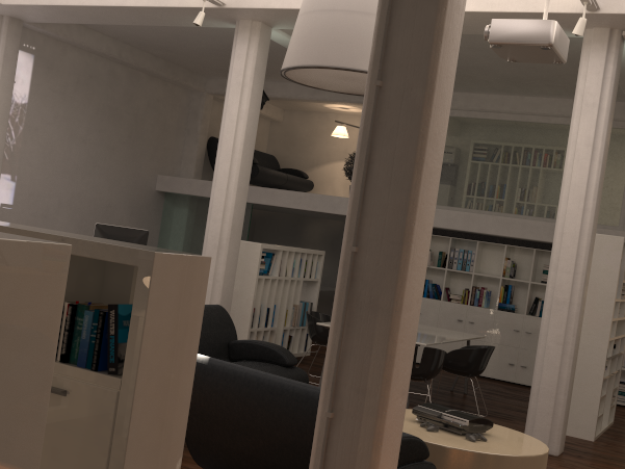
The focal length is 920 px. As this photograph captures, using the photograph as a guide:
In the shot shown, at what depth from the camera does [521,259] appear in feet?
57.3

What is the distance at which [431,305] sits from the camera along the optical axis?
1775 cm

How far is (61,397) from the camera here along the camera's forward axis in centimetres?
459

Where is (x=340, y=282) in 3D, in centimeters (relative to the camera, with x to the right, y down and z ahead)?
(16, 27, 530)

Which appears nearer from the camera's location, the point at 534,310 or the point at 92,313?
the point at 92,313

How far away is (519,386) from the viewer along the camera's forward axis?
16931 millimetres

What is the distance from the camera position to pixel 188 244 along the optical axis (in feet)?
65.7

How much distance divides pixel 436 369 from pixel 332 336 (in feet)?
20.7

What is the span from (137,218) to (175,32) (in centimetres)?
489

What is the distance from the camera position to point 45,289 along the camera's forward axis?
3.73m

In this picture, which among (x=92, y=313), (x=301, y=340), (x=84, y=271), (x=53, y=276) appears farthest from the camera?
(x=301, y=340)

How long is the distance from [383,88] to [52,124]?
41.5 ft

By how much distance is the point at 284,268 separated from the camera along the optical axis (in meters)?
14.5

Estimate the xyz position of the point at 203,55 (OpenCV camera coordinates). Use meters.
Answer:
(-2.15, -3.51, 17.99)

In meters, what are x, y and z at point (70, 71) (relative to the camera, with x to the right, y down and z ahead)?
(-4.53, -3.06, 16.99)

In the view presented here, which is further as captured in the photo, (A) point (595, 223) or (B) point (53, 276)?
(A) point (595, 223)

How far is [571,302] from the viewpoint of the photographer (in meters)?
11.0

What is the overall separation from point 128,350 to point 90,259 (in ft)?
2.44

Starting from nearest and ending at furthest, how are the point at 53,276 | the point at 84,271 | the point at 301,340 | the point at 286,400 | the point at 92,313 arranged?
the point at 53,276 → the point at 92,313 → the point at 84,271 → the point at 286,400 → the point at 301,340

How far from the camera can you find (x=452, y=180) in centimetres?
1839

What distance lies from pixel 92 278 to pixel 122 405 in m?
0.86

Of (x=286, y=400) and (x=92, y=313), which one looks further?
(x=286, y=400)

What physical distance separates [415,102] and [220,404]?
8.40 ft
